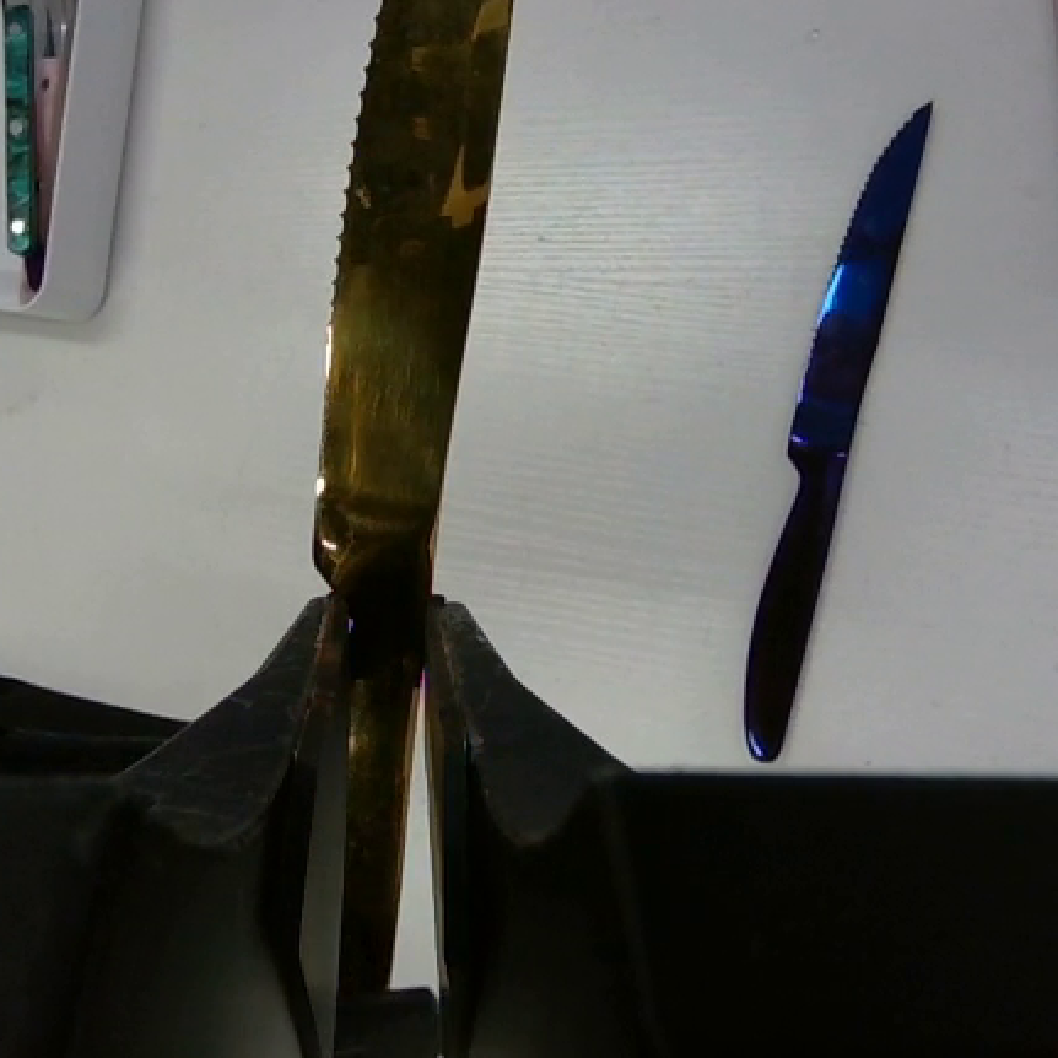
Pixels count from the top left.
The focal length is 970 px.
Using a camera frame where z increases straight out from the lens, is the z value of the gold knife at pixel (420, 271) smaller than that of the blue knife at pixel (826, 418)? yes
If this photo were rotated 90 degrees clockwise, would the gold knife at pixel (420, 271) end up above or below the blue knife at pixel (826, 418)? above
If this photo were rotated a quarter turn anticlockwise, which part would the blue knife at pixel (826, 418) end up in, top or bottom? top
